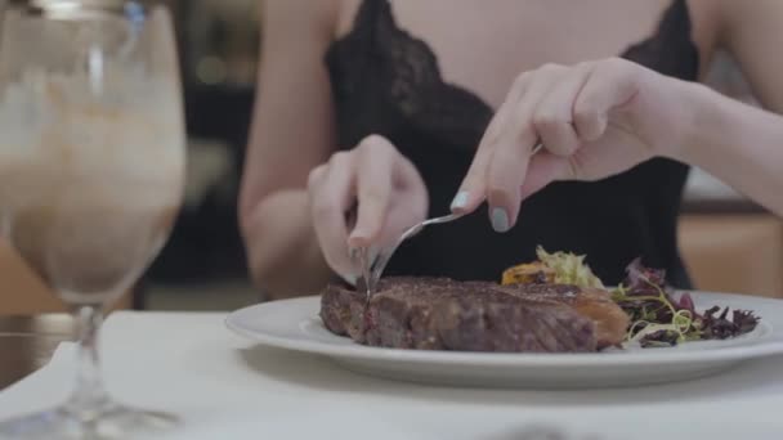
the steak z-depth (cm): 96
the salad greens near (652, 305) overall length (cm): 16
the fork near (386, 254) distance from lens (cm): 123
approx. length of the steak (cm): 20
